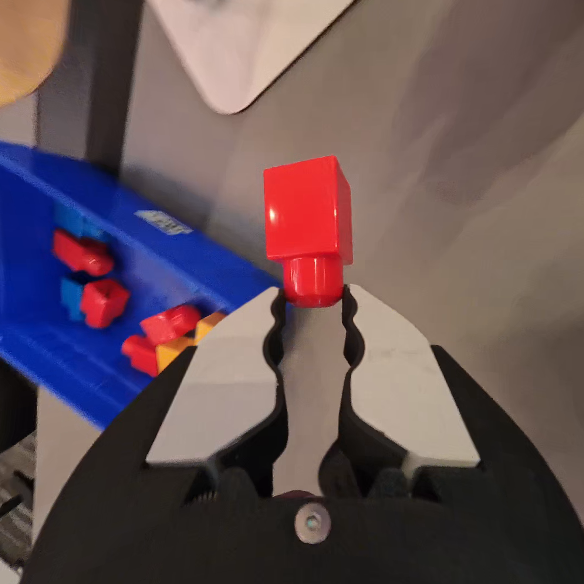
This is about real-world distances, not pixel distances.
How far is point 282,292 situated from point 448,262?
0.17m

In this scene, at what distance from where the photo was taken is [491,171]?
20.8 cm

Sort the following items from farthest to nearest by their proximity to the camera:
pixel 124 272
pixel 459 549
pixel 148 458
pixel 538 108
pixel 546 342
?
pixel 124 272 → pixel 546 342 → pixel 538 108 → pixel 148 458 → pixel 459 549

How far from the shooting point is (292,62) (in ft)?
0.80

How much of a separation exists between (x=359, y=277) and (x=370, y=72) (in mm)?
151

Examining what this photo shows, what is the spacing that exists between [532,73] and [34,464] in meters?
3.43

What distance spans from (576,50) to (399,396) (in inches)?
9.68

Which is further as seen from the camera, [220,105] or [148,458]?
[220,105]

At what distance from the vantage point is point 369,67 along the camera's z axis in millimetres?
225

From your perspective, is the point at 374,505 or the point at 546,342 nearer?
the point at 374,505

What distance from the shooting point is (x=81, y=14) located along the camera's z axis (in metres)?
0.31

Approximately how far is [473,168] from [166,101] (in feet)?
0.89

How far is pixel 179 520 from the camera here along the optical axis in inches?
1.88

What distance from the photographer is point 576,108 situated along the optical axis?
18.2 centimetres

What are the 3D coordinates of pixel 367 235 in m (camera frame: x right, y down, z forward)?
(0.066, -0.047, 0.254)

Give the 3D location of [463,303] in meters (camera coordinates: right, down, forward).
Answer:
(0.143, 0.011, 0.236)

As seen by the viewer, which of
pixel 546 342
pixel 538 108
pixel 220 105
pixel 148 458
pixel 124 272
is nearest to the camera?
pixel 148 458

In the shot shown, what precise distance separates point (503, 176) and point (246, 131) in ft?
0.68

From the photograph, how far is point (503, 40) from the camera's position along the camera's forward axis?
0.625 feet

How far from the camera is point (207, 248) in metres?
0.28

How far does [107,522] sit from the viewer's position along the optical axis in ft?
0.17

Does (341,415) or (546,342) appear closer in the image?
(341,415)

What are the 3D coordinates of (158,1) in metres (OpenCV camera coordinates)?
(-0.106, -0.233, 0.272)
